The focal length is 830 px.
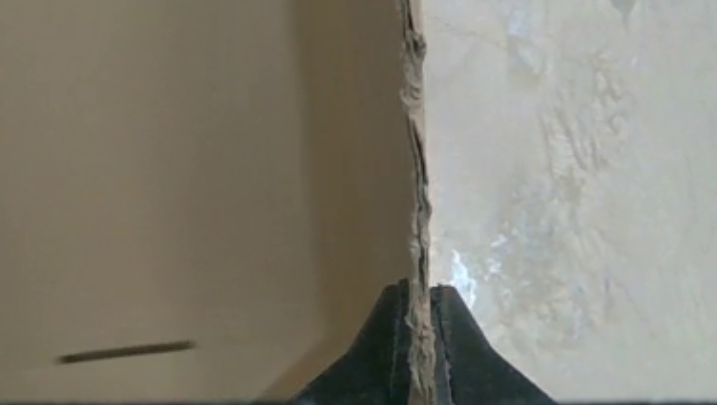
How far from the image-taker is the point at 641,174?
499 millimetres

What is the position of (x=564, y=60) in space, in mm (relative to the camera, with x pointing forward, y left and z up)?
(490, -126, 86)

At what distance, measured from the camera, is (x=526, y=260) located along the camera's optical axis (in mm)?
475

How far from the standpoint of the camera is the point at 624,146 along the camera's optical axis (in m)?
0.497

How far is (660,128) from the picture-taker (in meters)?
0.506

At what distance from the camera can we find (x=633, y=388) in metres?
0.490

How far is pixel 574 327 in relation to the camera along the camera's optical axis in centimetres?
48.1

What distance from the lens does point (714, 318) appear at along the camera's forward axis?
1.666ft

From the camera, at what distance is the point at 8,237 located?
16.20 inches

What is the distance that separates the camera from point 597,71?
0.495 metres
